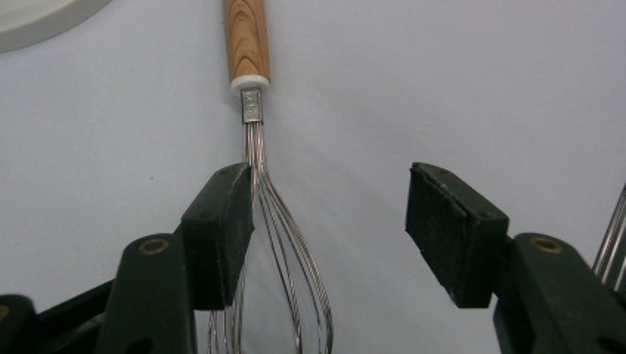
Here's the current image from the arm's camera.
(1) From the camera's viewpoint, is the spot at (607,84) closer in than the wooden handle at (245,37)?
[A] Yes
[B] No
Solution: [B] No
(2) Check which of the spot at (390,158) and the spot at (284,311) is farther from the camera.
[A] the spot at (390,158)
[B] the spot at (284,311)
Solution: [A] the spot at (390,158)
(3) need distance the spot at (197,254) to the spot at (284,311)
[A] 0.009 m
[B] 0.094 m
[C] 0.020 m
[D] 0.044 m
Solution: [B] 0.094 m
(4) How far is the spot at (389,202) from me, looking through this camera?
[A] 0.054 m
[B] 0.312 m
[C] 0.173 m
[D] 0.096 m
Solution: [C] 0.173 m
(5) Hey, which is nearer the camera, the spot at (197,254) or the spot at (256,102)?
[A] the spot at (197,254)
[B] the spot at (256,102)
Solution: [A] the spot at (197,254)
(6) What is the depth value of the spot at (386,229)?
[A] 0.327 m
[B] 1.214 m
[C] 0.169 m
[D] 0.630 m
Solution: [C] 0.169 m
